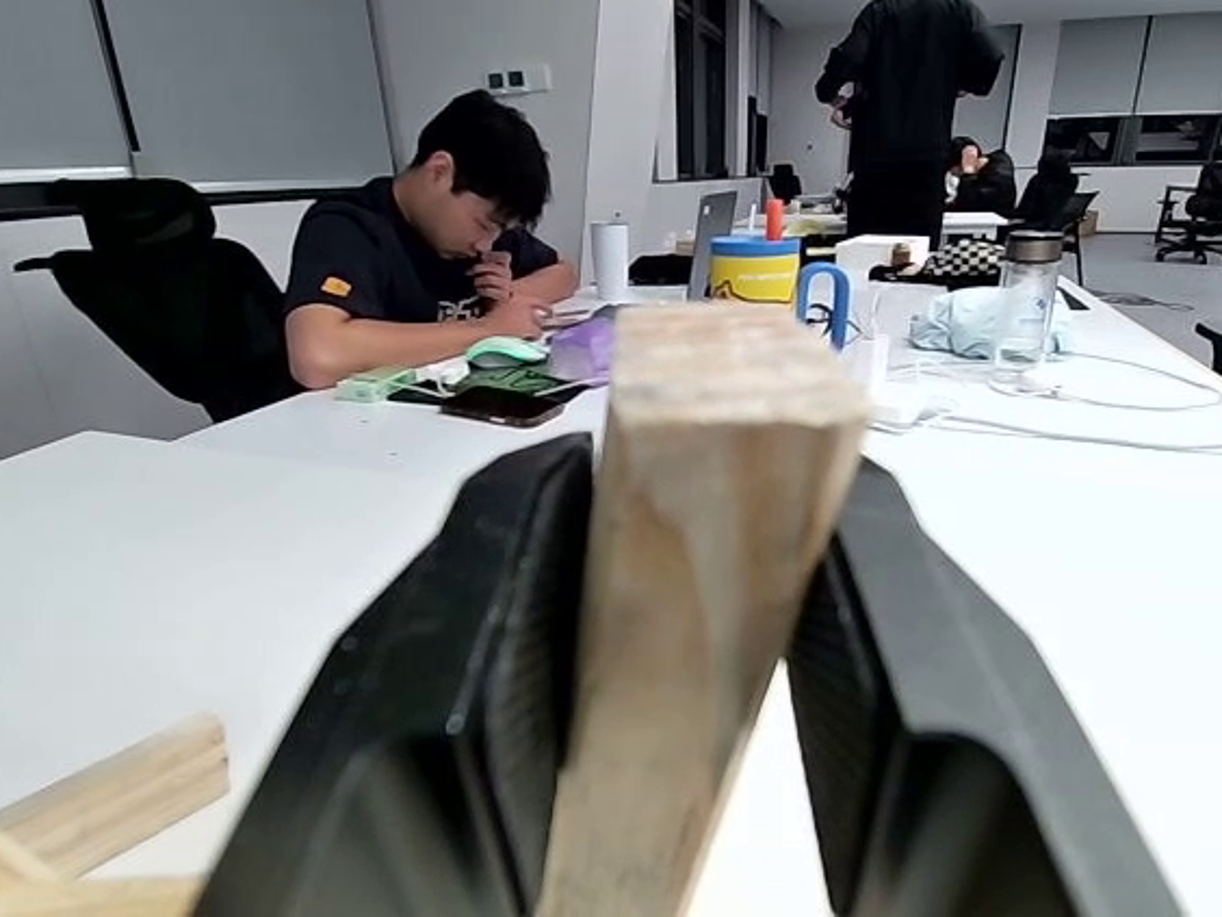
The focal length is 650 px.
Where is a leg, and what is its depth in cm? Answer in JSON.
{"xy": [698, 530], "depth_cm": 6.6}
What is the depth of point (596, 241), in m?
1.471
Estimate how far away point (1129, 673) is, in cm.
34.7
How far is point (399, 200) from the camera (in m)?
1.083
